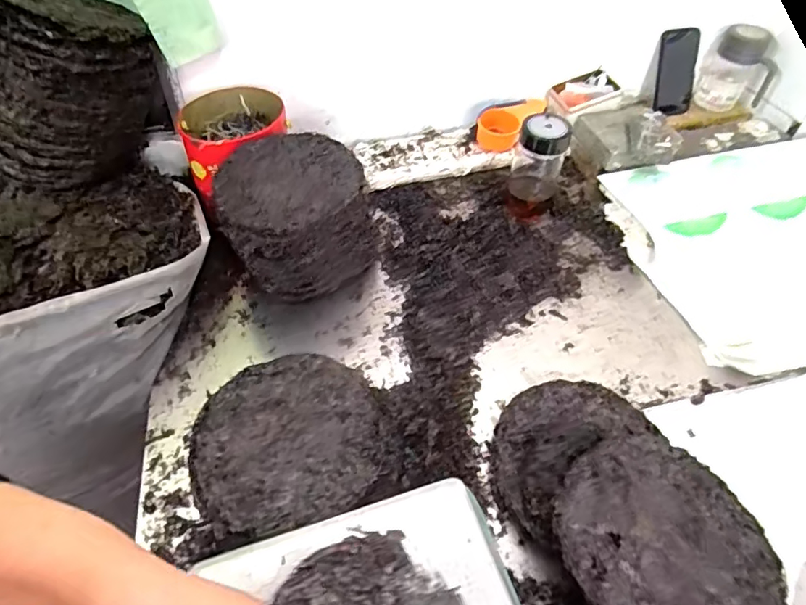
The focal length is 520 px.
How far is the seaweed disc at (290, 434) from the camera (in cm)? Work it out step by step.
Opposite edges: (188, 450), (392, 452)
Real size ≈ 22.9 cm
Size in the image = √((392 − 188)² + (452 − 450)²) = 204 px
Distance from the camera = focal length × real size / size in the image = 520 × 22.9 / 204 = 58.4 cm
